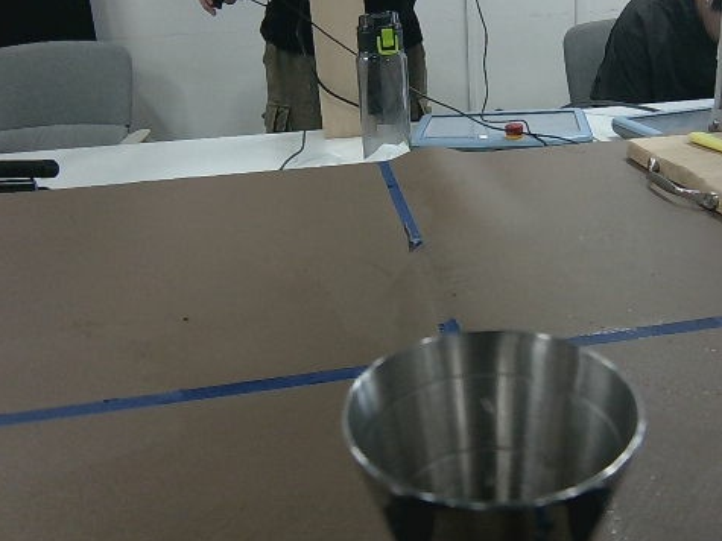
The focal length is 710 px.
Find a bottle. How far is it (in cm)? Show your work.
Location: (383, 70)
Edge pixels: (379, 13), (386, 145)
Size in the image = √((386 − 379)² + (145 − 13)²) = 132 px
True size ≈ 17.5 cm
Distance = focal length × true size / size in the image = 710 × 17.5 / 132 = 94.1 cm
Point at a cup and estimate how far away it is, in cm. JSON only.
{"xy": [491, 439], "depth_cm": 14.2}
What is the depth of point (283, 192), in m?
0.634
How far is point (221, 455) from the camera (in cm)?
28.9
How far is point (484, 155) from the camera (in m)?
0.723
